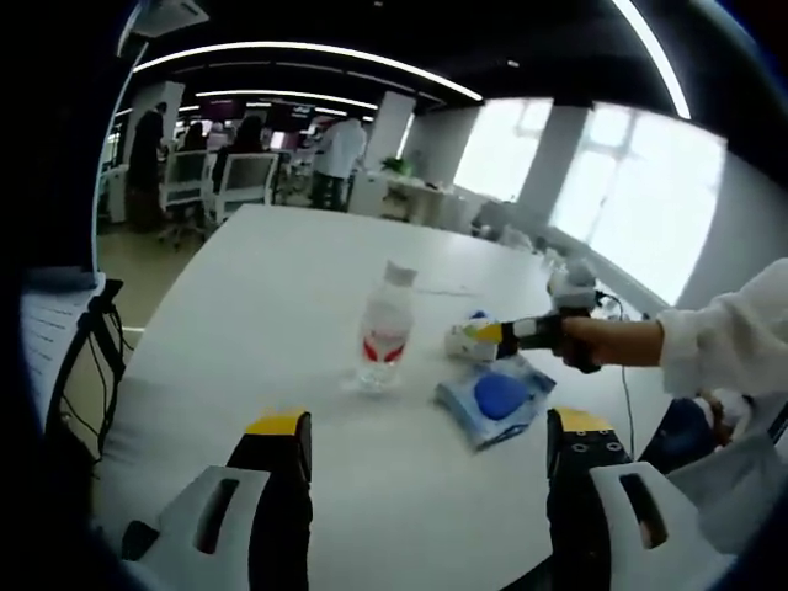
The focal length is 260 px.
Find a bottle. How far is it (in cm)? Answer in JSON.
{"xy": [387, 323], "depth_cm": 26.7}
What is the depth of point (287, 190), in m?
2.888
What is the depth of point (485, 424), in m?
0.322
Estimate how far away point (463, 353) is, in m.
0.403
